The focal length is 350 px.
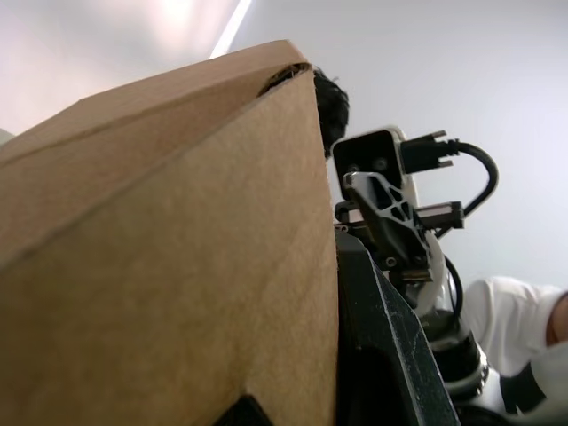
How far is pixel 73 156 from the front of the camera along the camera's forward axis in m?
0.059

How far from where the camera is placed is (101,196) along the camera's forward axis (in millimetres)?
40

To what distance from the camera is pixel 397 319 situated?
0.065 metres

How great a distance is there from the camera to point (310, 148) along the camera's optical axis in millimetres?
65

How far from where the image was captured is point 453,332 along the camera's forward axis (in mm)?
290

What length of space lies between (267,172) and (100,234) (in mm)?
28

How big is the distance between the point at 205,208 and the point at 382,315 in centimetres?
3.7

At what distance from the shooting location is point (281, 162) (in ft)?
0.198

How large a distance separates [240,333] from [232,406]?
1.1cm

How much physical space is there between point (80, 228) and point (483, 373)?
0.371m

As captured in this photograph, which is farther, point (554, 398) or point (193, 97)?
point (554, 398)

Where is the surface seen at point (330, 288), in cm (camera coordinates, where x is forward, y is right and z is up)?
(6.2, 0.8, -1.4)

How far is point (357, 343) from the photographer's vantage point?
0.060 meters

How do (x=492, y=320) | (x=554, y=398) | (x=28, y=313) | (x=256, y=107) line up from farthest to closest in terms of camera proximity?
(x=492, y=320) > (x=554, y=398) > (x=256, y=107) > (x=28, y=313)

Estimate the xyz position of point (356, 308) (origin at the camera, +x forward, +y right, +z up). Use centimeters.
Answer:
(6.4, 1.3, -1.8)

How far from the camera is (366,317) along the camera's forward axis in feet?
0.204

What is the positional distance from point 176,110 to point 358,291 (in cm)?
4.7

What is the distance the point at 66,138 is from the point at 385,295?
0.069 metres

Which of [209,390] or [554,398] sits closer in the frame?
[209,390]

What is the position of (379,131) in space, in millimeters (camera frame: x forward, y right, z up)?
(224, 61, 50)

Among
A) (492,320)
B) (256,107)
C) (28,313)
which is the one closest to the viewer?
(28,313)

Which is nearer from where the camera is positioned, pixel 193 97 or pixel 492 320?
pixel 193 97

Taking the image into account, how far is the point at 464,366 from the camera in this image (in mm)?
303
